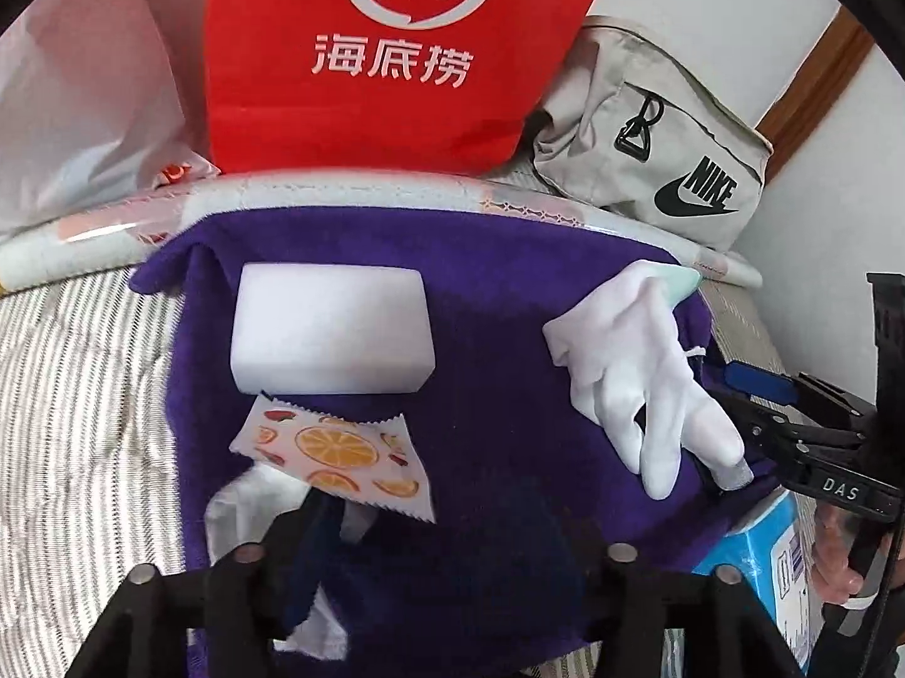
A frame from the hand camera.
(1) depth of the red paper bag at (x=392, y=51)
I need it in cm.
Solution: 16.2 cm
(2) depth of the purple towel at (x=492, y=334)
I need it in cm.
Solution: 20.7 cm
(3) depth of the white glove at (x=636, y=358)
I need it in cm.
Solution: 17.4 cm
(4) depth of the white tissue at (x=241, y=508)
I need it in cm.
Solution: 10.7 cm
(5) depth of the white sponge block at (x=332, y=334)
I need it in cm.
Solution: 14.4 cm
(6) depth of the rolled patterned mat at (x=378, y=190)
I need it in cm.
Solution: 18.5 cm
